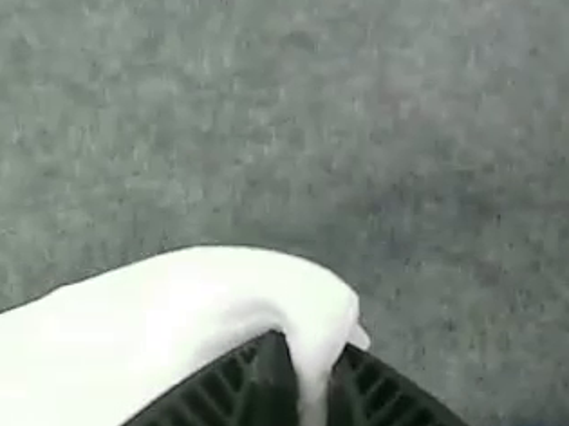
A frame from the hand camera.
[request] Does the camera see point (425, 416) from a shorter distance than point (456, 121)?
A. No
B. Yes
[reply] B
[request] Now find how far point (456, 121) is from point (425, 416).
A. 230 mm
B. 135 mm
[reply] A
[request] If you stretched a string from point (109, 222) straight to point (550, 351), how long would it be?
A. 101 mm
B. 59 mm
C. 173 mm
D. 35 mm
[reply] C
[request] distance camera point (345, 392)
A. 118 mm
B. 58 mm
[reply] A
